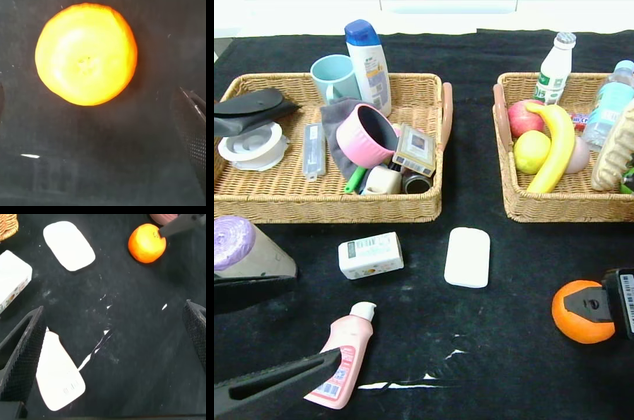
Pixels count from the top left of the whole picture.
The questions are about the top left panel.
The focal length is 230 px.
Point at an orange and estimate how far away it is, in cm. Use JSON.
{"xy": [86, 53], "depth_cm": 14.9}
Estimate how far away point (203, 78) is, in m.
0.20
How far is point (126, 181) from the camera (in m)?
0.26
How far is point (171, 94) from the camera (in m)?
0.21
